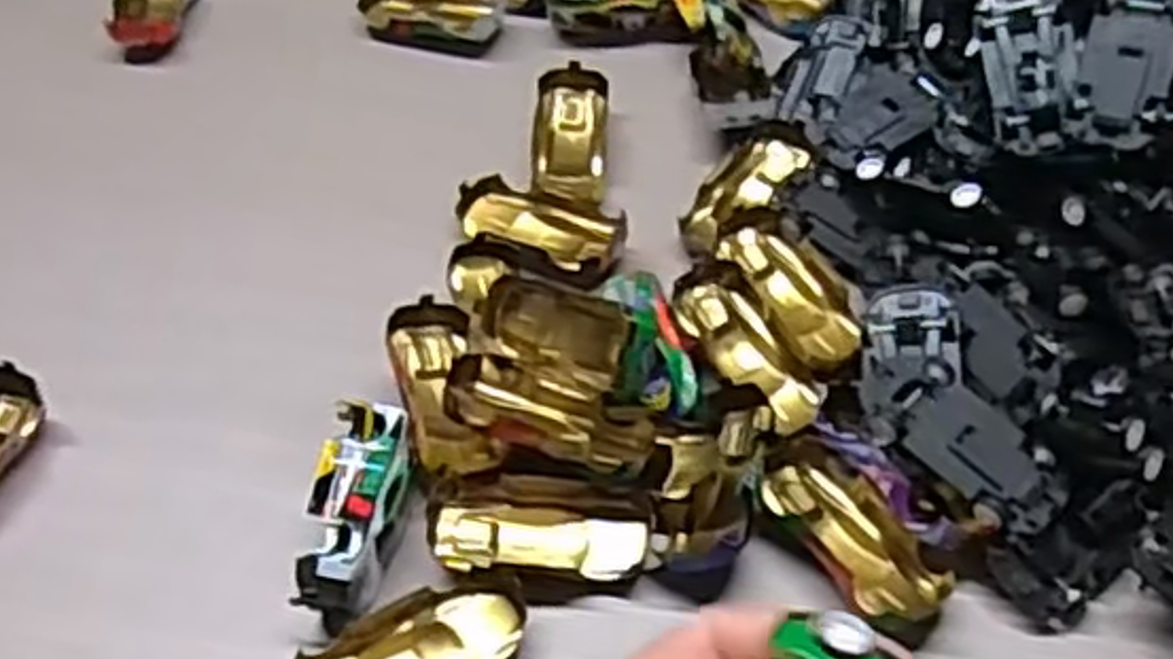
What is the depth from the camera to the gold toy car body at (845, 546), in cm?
38.4
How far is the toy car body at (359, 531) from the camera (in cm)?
38.8
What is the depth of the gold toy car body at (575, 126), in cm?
51.0
